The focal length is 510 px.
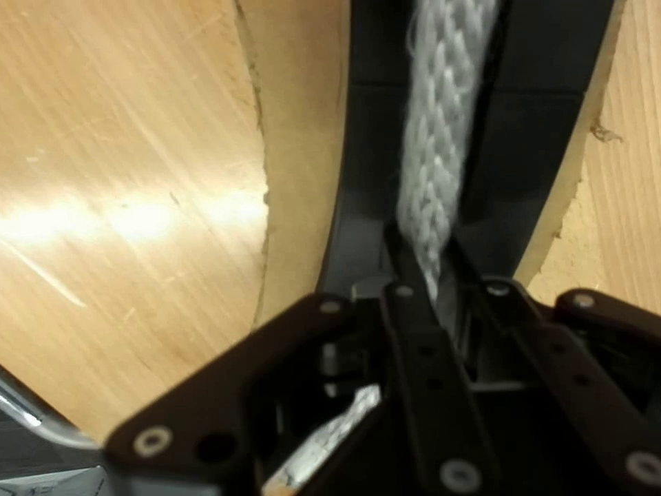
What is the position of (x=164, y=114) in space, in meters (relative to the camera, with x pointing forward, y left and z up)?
(0.212, 0.068, 0.055)

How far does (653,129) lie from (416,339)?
181mm

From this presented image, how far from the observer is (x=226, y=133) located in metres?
0.216

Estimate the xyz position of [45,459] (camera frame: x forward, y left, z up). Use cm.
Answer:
(195.8, 107.6, -80.1)

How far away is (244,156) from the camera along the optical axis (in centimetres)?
22.2

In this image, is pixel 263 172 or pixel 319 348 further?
pixel 263 172

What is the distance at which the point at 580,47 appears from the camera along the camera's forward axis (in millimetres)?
124

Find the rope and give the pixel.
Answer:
(437, 124)

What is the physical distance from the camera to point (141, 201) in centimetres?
23.6

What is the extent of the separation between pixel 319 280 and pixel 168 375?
16.4cm

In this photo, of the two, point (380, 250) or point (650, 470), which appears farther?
point (380, 250)

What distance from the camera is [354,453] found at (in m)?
0.081

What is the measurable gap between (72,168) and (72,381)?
0.477ft

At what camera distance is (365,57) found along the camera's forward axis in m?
0.129

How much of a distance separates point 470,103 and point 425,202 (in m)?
0.031

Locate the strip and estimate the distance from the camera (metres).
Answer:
(530, 138), 0.138 metres

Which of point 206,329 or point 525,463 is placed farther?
point 206,329

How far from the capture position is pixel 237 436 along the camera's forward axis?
85mm

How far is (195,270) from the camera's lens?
0.259 m
